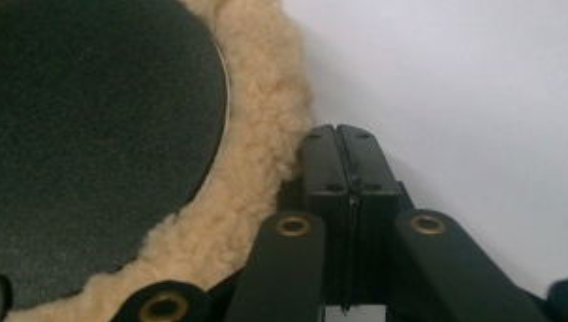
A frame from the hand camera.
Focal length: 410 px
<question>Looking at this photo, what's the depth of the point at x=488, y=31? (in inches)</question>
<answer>5.3 inches.</answer>
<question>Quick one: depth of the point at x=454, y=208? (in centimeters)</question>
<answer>11.2 centimeters.</answer>
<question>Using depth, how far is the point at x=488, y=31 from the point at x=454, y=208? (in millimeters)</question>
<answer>66 millimeters.</answer>
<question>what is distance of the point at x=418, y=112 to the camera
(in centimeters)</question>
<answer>12.5 centimeters.</answer>
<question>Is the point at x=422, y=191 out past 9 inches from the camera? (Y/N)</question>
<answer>N.</answer>
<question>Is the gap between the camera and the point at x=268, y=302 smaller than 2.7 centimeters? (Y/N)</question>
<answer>N.</answer>
